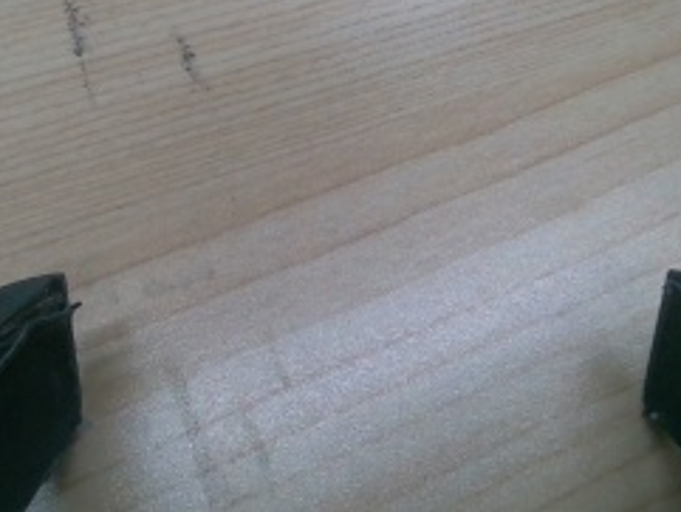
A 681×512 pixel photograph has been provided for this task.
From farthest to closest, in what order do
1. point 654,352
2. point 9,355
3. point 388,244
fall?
point 388,244 → point 654,352 → point 9,355

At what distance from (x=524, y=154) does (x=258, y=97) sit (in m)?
0.053

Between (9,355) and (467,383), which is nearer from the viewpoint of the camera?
(9,355)

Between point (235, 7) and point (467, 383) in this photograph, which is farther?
point (235, 7)

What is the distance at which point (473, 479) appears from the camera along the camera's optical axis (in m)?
0.094

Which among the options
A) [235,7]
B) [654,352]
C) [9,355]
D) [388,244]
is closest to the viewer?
[9,355]

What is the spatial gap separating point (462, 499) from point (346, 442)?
1.9 cm

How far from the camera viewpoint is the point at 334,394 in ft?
0.324

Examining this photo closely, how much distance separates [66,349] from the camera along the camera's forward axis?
0.079 m

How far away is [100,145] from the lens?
0.117 meters

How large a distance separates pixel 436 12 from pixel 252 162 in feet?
0.180

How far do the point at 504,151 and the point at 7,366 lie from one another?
0.094 m

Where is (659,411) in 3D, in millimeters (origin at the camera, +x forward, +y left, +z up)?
(97, -49, -24)

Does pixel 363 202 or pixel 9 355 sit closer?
pixel 9 355

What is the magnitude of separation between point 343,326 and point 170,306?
0.030 m

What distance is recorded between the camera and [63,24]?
129mm

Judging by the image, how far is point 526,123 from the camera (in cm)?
12.4

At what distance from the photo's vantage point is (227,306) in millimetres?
104

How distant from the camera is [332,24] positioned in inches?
5.23

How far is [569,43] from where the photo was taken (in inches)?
5.26

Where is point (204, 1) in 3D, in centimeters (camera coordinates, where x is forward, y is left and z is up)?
(13.4, 3.0, 5.6)

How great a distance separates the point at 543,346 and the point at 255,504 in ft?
0.175

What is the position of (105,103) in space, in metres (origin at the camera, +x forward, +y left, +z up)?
(0.121, 0.047, 0.031)
